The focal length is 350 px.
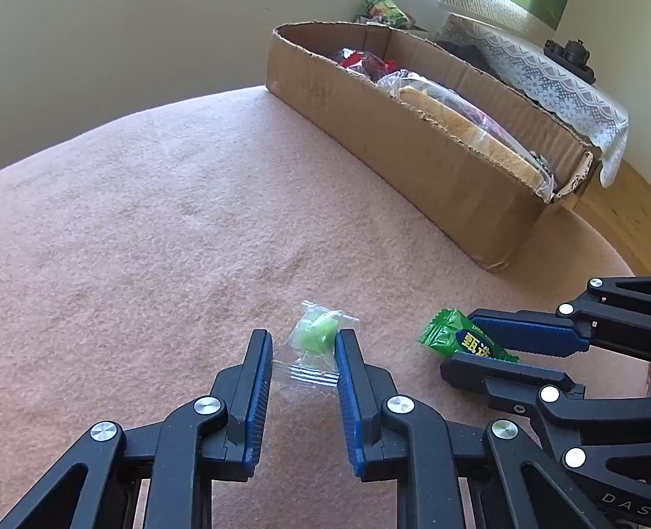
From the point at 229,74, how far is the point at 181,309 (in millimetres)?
668

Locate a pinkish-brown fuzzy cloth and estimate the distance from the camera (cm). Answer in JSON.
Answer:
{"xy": [97, 237], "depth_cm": 15.5}

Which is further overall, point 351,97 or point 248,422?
point 351,97

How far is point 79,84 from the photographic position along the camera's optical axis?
430 mm

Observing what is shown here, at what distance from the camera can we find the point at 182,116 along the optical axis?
0.234 meters

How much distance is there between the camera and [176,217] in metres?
0.173

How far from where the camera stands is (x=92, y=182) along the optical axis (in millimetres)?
178

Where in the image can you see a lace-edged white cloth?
(557, 85)

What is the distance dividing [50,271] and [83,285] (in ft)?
0.080

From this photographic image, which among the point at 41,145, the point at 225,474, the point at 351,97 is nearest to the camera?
the point at 225,474

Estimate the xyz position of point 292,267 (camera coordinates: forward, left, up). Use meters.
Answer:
(0.168, 0.016, -0.001)

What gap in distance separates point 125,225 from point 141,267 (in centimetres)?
3.2

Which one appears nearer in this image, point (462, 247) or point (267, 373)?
point (267, 373)

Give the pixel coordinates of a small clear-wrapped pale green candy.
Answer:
(317, 334)

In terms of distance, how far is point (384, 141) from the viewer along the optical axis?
0.206 metres

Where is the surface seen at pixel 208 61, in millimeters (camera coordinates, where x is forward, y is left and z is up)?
(585, 234, 411)

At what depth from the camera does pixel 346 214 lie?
0.655 feet

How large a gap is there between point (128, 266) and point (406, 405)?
0.140 m

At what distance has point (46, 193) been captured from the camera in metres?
0.164

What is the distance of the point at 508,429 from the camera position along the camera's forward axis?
0.068m
